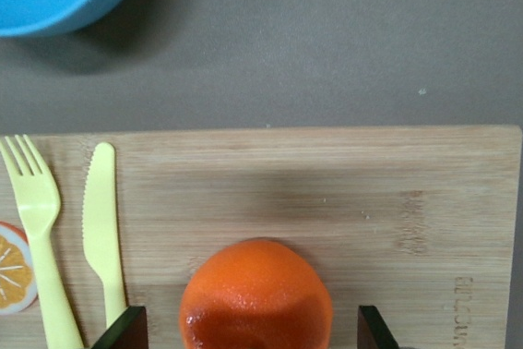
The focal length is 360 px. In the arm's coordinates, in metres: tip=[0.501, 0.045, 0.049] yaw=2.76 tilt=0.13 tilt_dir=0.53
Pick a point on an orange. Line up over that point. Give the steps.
Orange: pixel (255, 317)
Spot straight below the gripper: (253, 313)
Offset right in the image ≈ 0.002 m
Offset up in the image ≈ 0.003 m
Image right, in the arm's axes = (cos(yaw), sin(yaw)) = (cos(2.76), sin(2.76)) = (-0.928, 0.372)
Image up, in the arm's axes = (-sin(yaw), cos(yaw)) = (-0.372, -0.928)
Move = offset right * image right + offset up * image up = 0.002 * (-0.928, 0.372) + 0.003 * (-0.372, -0.928) = (-0.003, -0.002) m
Goal = tip + move = (0.501, 0.045) + (-0.003, -0.002) = (0.498, 0.043) m
Length of the move = sqrt((-0.003)^2 + (-0.002)^2) = 0.004 m
Lined up to begin with (within 0.02 m)? 0.004 < 0.02, so yes
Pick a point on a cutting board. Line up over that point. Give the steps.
Cutting board: pixel (398, 213)
Spot straight below the gripper: (253, 313)
Offset right in the image ≈ 0.076 m
Offset up in the image ≈ 0.034 m
Image right, in the arm's axes = (cos(yaw), sin(yaw)) = (cos(2.76), sin(2.76)) = (-0.928, 0.372)
Image up, in the arm's axes = (-sin(yaw), cos(yaw)) = (-0.372, -0.928)
Move = offset right * image right + offset up * image up = 0.076 * (-0.928, 0.372) + 0.034 * (-0.372, -0.928) = (-0.083, -0.003) m
Goal = tip + move = (0.501, 0.045) + (-0.083, -0.003) = (0.418, 0.042) m
Length of the move = sqrt((-0.083)^2 + (-0.003)^2) = 0.083 m
Lined up to begin with (within 0.02 m)? 0.083 >= 0.02, so no
